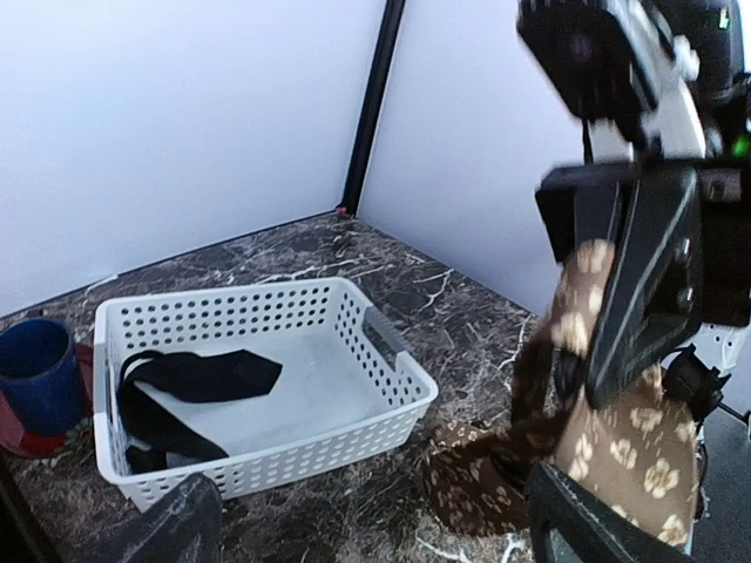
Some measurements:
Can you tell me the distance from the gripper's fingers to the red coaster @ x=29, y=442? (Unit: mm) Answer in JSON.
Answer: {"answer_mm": 377}
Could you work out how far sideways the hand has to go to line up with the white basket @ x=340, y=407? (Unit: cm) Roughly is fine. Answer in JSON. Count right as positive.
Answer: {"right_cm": -3}
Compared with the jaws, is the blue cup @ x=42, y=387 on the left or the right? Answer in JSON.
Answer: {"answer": "left"}
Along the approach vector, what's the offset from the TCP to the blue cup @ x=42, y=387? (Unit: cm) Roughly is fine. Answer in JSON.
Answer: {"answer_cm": 13}
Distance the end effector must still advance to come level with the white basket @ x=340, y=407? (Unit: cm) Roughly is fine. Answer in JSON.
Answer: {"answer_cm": 27}
